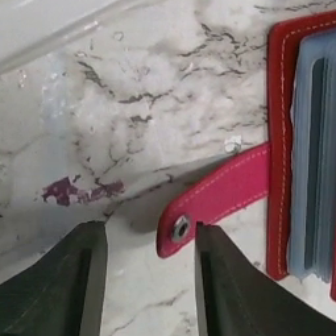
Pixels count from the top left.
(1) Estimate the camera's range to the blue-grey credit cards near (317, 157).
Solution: 7.2 in
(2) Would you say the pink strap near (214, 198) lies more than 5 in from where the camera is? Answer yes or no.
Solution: yes
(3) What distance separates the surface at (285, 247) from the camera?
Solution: 8.0 in
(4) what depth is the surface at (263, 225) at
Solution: 7.9 in
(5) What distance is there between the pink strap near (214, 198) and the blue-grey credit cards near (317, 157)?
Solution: 1.6 in
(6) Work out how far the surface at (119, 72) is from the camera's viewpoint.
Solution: 5.8 in
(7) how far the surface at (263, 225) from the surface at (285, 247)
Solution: 0.5 in
